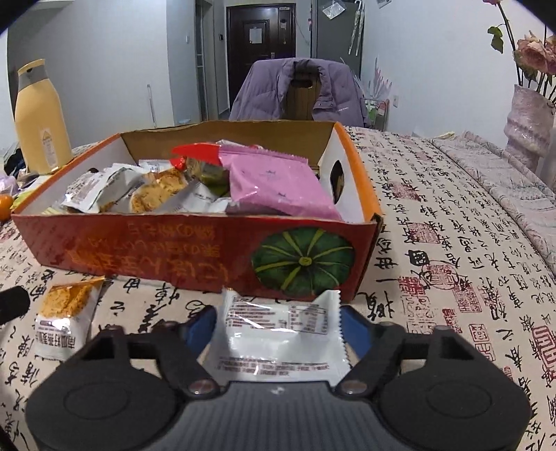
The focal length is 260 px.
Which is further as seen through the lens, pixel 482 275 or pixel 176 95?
pixel 176 95

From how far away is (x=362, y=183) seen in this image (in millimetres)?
160

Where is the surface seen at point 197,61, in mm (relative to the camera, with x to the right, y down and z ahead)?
(-1067, -2503, 2607)

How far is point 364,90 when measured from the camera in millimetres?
2129

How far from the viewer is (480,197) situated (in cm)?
31.0

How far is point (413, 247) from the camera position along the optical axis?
219 mm

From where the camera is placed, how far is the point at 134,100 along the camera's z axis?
6.975 ft

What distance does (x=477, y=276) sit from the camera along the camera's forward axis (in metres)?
0.19

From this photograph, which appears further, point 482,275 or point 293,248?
point 482,275

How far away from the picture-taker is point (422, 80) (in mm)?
1045

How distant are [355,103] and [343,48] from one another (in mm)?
1978

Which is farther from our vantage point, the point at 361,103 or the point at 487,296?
the point at 361,103

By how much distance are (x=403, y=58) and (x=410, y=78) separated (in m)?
0.22

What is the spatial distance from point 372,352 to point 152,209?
218 millimetres

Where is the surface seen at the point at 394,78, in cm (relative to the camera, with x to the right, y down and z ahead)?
(83.1, -123.8, 141.7)

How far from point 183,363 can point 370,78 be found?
263.6 cm

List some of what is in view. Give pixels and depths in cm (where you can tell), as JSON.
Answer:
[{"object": "orange cardboard box", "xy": [195, 249], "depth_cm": 14.9}, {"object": "pink packet", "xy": [275, 184], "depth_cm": 14.8}, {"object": "white snack packet", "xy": [278, 336]}, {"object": "bench", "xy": [452, 243], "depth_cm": 22.4}]

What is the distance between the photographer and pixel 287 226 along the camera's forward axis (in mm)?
130
